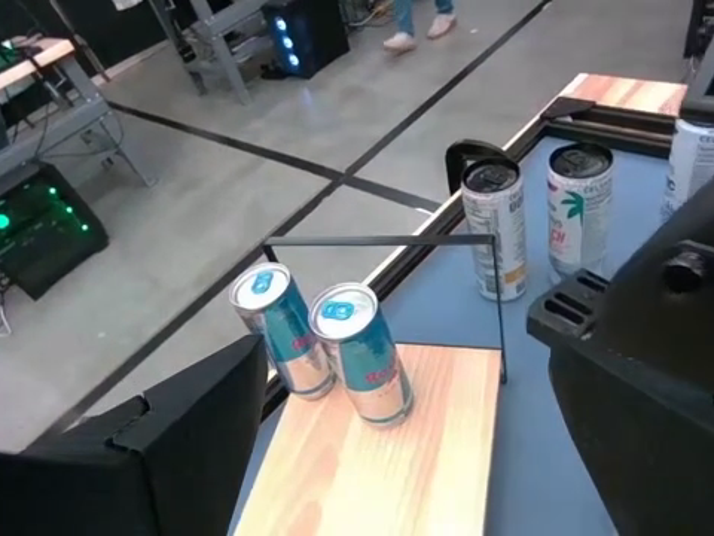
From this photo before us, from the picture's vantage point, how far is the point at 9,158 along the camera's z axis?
2.293 m

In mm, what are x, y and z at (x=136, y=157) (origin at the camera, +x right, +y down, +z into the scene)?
(-1430, -717, 3140)

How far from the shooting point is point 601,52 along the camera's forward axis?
2.703 metres

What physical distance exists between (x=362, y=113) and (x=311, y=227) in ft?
3.436

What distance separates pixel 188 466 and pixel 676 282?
0.113 meters

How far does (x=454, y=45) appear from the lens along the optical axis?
3.324 meters

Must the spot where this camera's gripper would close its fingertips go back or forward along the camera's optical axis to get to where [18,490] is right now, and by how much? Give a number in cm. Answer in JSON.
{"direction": "back", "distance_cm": 6.8}

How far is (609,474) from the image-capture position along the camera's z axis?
0.084m

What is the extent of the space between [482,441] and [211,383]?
1.156 ft

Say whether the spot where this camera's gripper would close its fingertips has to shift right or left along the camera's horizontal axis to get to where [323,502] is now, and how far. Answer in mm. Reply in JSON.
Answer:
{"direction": "left", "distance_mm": 39}

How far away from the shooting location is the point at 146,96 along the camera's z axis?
419.2 centimetres

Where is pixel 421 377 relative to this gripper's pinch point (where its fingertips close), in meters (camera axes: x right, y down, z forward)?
(0.048, 0.081, 0.334)

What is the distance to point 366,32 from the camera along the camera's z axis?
391.0cm

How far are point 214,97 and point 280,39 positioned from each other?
769mm

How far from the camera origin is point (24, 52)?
222.9cm

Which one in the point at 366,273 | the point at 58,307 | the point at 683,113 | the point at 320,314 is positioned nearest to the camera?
the point at 683,113

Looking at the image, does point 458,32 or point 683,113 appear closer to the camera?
point 683,113

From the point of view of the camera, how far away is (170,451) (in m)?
0.065

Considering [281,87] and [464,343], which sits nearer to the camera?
[464,343]

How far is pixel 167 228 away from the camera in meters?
2.554

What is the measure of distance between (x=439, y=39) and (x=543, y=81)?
3.653 feet

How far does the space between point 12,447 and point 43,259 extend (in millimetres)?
1012

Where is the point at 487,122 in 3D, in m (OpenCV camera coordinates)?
(0.674, -0.749, 2.486)

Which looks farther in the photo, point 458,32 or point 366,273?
point 458,32

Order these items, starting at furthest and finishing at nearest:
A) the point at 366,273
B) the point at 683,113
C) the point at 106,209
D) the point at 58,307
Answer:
the point at 106,209 → the point at 58,307 → the point at 366,273 → the point at 683,113

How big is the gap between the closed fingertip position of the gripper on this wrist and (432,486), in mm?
305

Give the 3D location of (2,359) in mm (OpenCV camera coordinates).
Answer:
(-1559, 403, 2119)
